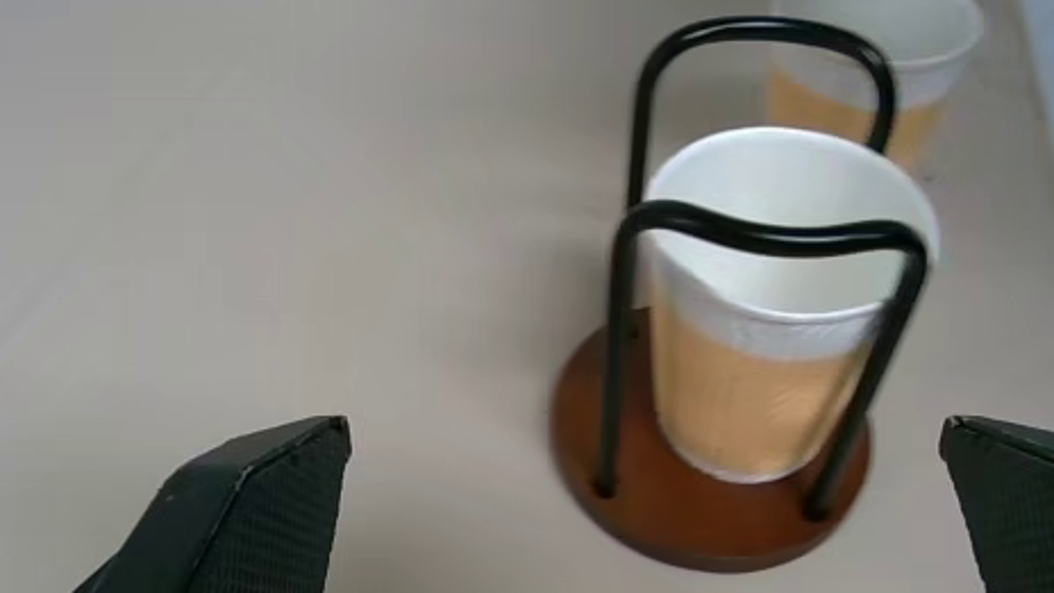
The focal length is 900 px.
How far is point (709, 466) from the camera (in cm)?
26.9
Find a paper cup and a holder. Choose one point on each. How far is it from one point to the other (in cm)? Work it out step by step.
Paper cup: at (762, 339), depth ≈ 21.0 cm
Holder: at (691, 521), depth ≈ 26.4 cm
Offset across the image ≈ 5.2 cm
Depth offset = 26.4 - 21.0 = 5.4 cm
Distance = sqrt(offset across the image^2 + depth offset^2) = sqrt(5.2^2 + 5.4^2) = 7.5 cm
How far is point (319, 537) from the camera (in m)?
0.094
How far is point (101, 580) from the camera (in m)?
0.066
